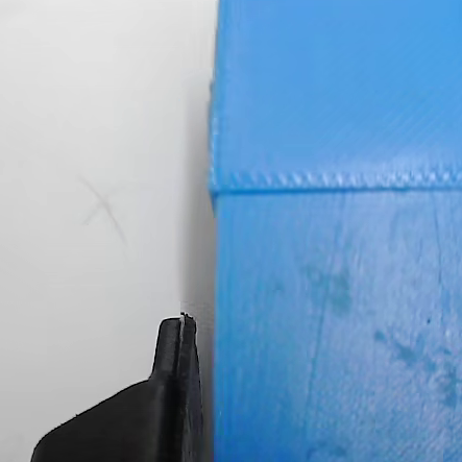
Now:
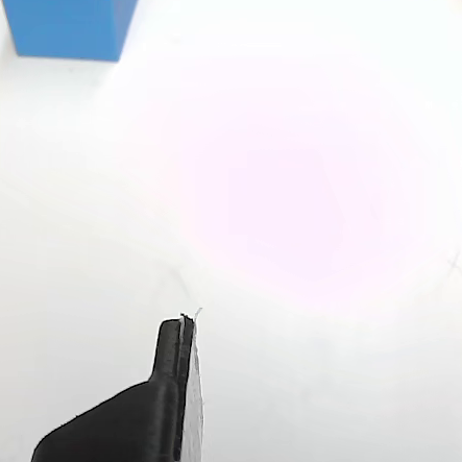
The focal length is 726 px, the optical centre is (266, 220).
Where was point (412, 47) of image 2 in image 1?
out of view
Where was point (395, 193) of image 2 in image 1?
out of view
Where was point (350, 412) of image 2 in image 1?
out of view
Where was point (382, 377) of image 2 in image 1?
out of view
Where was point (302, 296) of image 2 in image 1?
out of view
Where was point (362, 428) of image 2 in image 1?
out of view
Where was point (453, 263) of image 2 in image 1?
out of view
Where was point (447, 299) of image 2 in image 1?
out of view
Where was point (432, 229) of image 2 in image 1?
out of view
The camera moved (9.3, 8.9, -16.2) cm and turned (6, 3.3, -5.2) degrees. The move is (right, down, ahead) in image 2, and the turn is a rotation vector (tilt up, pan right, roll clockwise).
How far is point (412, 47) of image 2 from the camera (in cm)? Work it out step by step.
Match in image 1: out of view, so can't triangulate
Depth by eye ≈ 34.1 cm
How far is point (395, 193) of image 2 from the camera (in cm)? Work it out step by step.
Match in image 1: out of view, so can't triangulate
Depth by eye ≈ 30.3 cm
